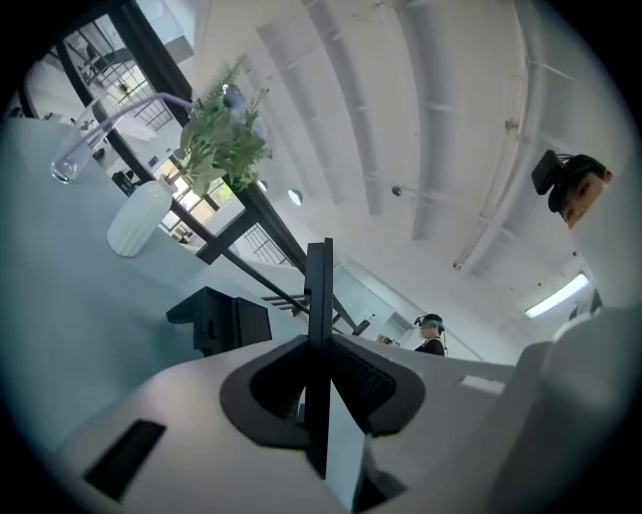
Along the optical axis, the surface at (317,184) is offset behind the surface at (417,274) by 187 centimetres.
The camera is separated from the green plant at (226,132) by 17 centimetres.
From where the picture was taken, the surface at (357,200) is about 439 centimetres away.
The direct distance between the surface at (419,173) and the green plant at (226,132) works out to 299 centimetres.
